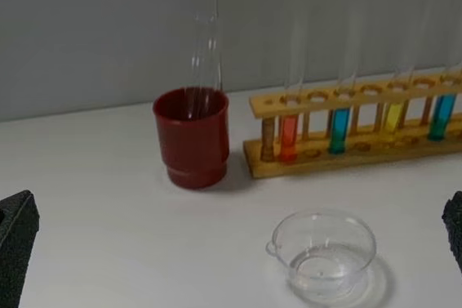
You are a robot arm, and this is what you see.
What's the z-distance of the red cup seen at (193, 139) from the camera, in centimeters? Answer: Around 54.7 centimeters.
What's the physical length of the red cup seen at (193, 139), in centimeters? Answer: 11.1 centimeters or so.
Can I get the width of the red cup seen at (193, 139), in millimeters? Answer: Looks like 73 millimeters.
